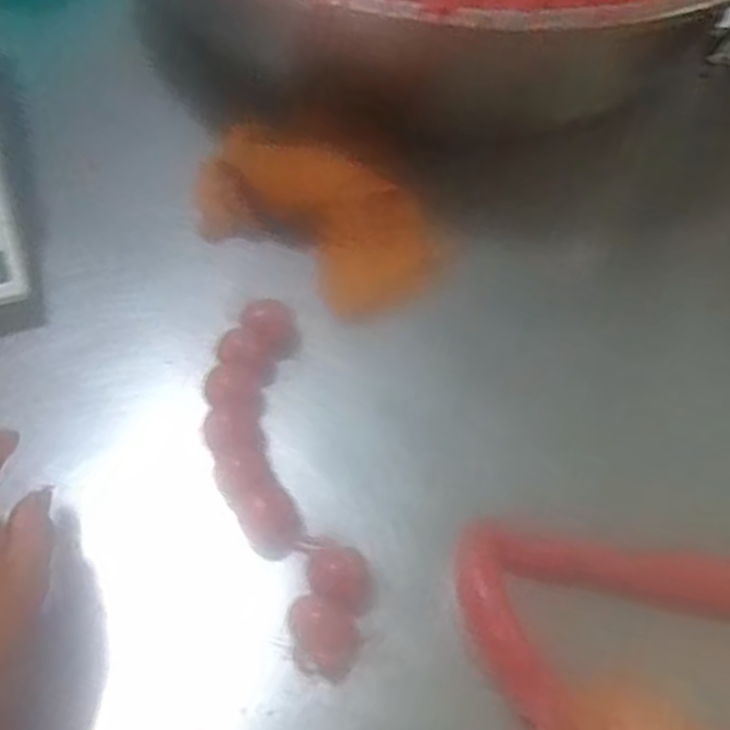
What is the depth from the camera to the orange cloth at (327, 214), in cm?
60.8
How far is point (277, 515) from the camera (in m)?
0.489
